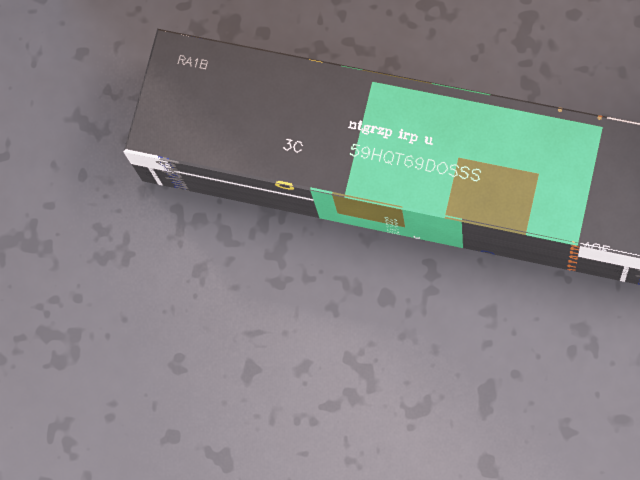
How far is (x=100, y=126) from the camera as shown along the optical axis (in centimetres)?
63.8

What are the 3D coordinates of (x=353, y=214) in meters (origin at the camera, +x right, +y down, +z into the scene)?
(0.011, -0.008, 0.606)

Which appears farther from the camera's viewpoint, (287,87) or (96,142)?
(96,142)

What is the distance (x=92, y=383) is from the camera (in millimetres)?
615

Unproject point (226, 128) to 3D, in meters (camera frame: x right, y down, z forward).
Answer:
(-0.030, -0.036, 0.596)

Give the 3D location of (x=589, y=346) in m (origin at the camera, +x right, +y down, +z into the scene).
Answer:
(0.089, 0.035, 0.603)

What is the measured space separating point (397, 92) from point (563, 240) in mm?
72

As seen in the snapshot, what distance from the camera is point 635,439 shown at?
0.59 meters

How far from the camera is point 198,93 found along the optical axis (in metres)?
0.60

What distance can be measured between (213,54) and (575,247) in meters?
0.13

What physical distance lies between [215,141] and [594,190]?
0.403ft

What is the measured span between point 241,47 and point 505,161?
0.10 meters

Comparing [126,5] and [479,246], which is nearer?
[479,246]

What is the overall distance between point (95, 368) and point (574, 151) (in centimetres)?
17.5

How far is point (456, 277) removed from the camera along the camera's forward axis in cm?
61.3

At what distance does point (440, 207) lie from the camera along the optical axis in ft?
1.91

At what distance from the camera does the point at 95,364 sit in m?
0.62

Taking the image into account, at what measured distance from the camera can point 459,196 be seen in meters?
0.58

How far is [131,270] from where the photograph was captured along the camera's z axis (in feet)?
2.05

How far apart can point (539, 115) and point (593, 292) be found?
0.210 feet

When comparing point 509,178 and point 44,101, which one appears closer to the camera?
point 509,178
